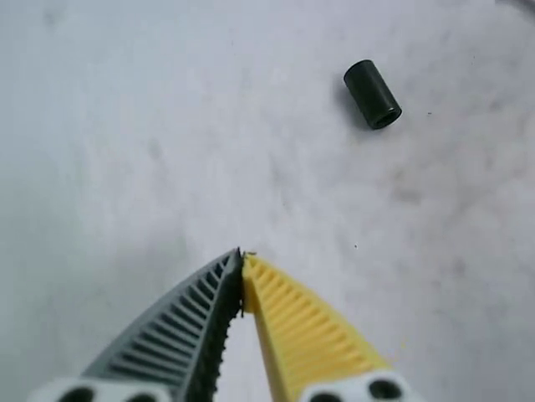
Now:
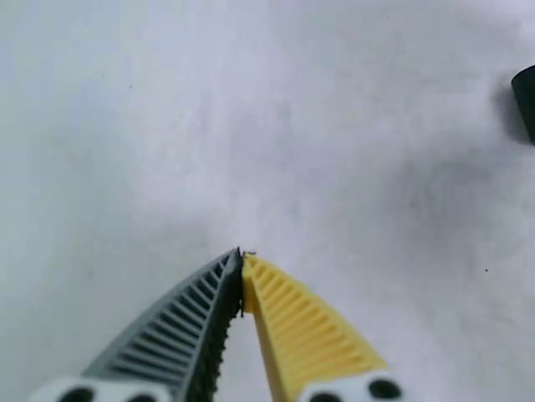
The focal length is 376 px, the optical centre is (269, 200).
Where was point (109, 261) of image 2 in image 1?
[12, 337]
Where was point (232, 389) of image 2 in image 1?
out of view
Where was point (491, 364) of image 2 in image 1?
[378, 333]
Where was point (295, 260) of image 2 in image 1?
hidden
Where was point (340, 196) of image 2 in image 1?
[223, 217]
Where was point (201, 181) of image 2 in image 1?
[91, 235]
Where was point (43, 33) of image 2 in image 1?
out of view
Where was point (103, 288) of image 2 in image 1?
[11, 365]
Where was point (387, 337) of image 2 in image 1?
hidden
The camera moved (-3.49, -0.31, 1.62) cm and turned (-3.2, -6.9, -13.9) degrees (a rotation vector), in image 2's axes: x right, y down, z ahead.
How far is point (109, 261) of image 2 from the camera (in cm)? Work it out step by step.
In image 1: (12, 337)
Lens distortion: small
Without the rotation = (12, 337) rotated by (3.2, 6.9, 13.9) degrees = (56, 250)
Disparity in x = 56 - 109 = -53 px
Pixels from centre = 56 - 269 = -213 px
Depth = (focal length * move right - pixels from centre * move ahead) / disparity = (376 * (-3.49) - (-213) * 1.62) / (-53) = (-1312.24 - (-345.06)) / (-53) = -967.18 / (-53) = 18.2 cm
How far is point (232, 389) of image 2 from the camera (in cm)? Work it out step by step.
In image 1: out of view, so can't triangulate
Depth ≈ 16.0 cm
